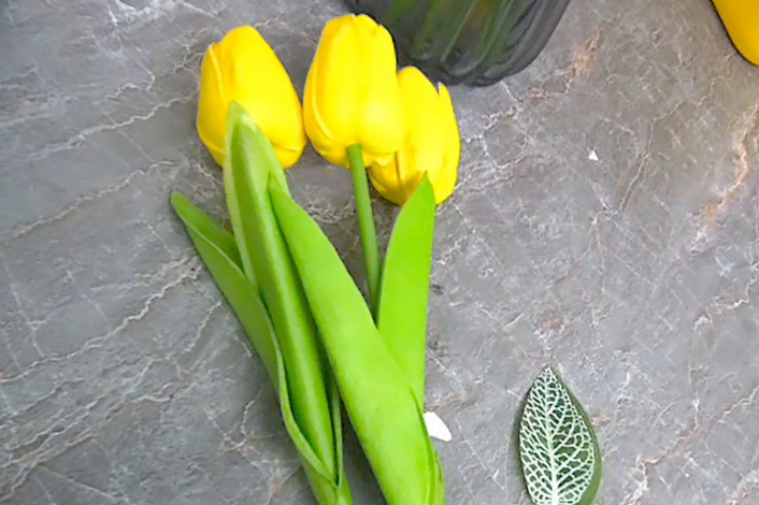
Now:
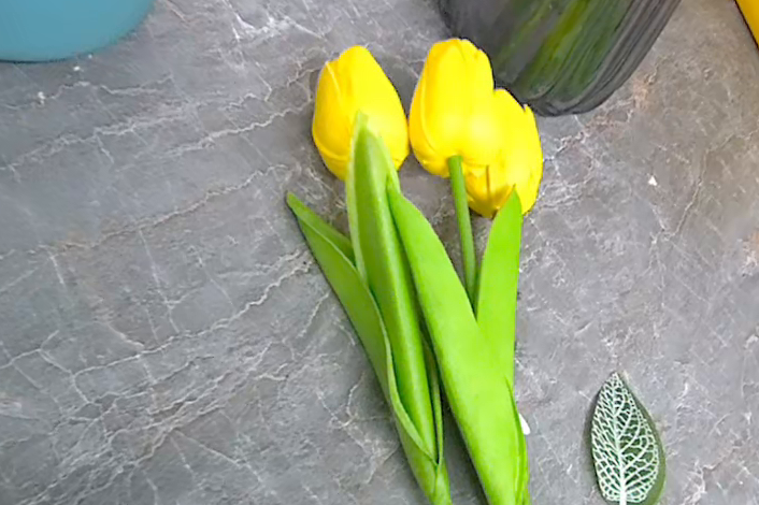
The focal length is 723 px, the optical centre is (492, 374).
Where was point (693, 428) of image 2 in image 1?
[635, 420]
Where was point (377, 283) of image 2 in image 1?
[266, 290]
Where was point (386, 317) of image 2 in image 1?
[277, 328]
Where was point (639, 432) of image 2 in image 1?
[573, 430]
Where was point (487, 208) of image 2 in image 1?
[398, 198]
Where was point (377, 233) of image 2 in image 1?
[261, 238]
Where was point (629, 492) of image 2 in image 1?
[562, 495]
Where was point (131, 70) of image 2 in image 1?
out of view
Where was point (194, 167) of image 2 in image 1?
[62, 169]
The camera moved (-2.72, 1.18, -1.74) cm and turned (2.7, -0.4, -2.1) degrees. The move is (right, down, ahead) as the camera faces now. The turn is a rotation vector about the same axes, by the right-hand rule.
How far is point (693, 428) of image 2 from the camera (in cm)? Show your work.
In image 1: (635, 420)
Lens distortion: small
Without the rotation = (635, 420) rotated by (-2.7, 0.4, 2.1) degrees = (638, 460)
Parallax in x = 638 - 693 = -55 px
Pixels from centre = 638 - 492 = 146 px
Depth = (focal length · move right - pixels from centre · move ahead) / parallax = (723 · (-2.72) - 146 · (-1.74)) / (-55) = (-1966.56 - (-254.04)) / (-55) = -1712.52 / (-55) = 31.1 cm
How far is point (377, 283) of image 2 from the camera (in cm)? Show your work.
In image 1: (266, 290)
Lens distortion: small
Without the rotation = (266, 290) rotated by (-2.7, 0.4, 2.1) degrees = (275, 316)
Parallax in x = 275 - 377 = -102 px
Pixels from centre = 275 - 492 = -217 px
Depth = (focal length · move right - pixels from centre · move ahead) / parallax = (723 · (-2.72) - (-217) · (-1.74)) / (-102) = (-1966.56 - 377.58) / (-102) = -2344.14 / (-102) = 23.0 cm
